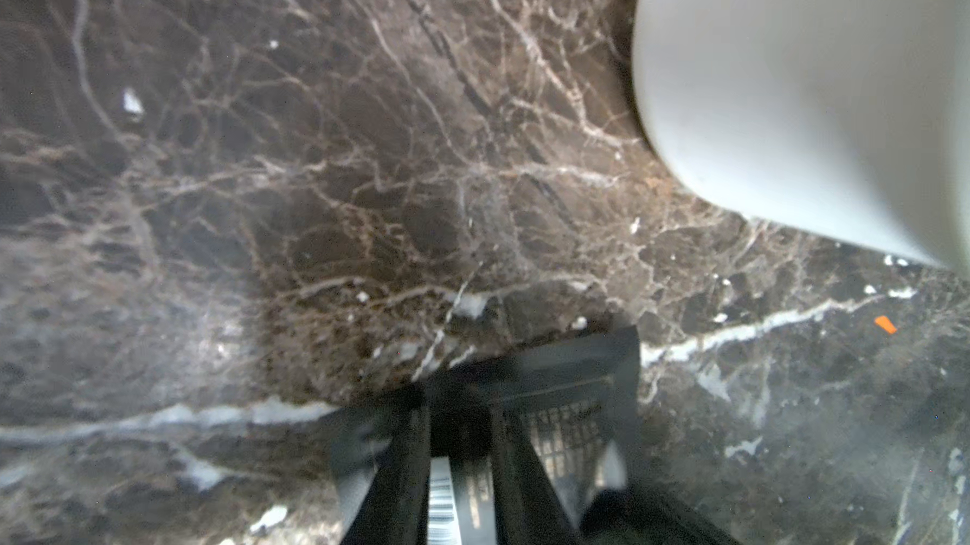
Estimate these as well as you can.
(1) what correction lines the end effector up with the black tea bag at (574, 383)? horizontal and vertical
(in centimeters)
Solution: 3.2cm to the right and 0.3cm up
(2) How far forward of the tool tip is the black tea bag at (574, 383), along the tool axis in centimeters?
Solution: approximately 1.0cm
